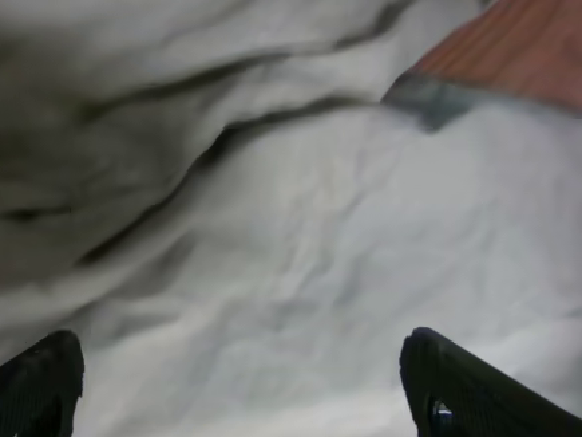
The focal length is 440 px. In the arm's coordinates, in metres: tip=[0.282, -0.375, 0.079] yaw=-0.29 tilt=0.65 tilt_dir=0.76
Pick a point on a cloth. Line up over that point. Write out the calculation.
Cloth: pixel (40, 204)
Where the gripper would land: (166, 299)
Offset right in the picture ≈ -0.049 m
Offset up in the picture ≈ 0.037 m
Picture right, in the arm's axes = (cos(yaw), sin(yaw)) = (cos(-0.29), sin(-0.29)) = (0.958, -0.286)
Picture up, in the arm's axes = (-sin(yaw), cos(yaw)) = (0.286, 0.958)
Move = offset right · picture right + offset up · picture up = -0.049 · (0.958, -0.286) + 0.037 · (0.286, 0.958) = (-0.036, 0.049) m
Goal = tip + move = (0.282, -0.375) + (-0.036, 0.049) = (0.246, -0.326) m
Distance to move = √((-0.036)² + 0.049²) = 0.061 m
Lined up before the move (within 0.02 m)? 0.061 ≥ 0.02, so no
